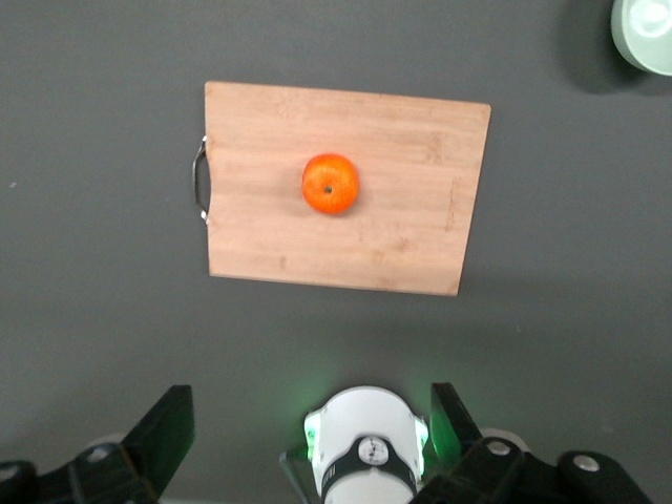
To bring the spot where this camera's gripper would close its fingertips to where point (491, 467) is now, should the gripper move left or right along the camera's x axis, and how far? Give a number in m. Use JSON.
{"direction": "right", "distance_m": 0.047}

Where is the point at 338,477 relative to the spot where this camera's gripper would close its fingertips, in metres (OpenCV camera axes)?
(0.010, 0.201, 0.317)

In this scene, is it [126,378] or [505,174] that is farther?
[126,378]

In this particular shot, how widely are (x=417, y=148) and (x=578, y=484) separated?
1.406 feet

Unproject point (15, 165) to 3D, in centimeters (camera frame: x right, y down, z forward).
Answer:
(-40.8, -11.5, 50.8)

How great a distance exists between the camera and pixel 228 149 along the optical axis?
19.11 inches

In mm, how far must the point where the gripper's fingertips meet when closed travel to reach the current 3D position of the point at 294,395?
469

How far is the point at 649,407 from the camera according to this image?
1.966ft

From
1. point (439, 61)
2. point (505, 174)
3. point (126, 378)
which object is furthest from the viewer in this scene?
point (126, 378)

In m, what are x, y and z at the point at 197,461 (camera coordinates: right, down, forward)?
(-0.228, 0.331, 0.651)

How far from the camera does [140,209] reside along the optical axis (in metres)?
0.523

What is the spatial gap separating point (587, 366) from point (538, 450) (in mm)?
159

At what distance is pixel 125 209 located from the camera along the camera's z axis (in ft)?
1.717

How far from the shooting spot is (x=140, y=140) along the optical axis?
19.52 inches

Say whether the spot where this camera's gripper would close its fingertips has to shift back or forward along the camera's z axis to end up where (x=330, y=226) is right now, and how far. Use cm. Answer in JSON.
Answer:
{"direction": "forward", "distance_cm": 34.7}

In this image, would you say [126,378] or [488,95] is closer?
[488,95]

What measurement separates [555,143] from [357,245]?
269 millimetres

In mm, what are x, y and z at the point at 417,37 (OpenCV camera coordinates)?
(88, -247, 455)

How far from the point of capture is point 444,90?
0.471 meters

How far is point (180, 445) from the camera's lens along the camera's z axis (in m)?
0.139

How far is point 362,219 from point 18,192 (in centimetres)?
44.4

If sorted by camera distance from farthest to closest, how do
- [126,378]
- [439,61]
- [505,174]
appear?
[126,378], [505,174], [439,61]

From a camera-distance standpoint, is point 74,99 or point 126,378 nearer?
point 74,99

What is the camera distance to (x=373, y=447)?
0.516 meters

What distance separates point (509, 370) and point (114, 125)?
0.619m

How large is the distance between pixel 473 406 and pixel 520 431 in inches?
3.49

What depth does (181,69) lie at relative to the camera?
470 mm
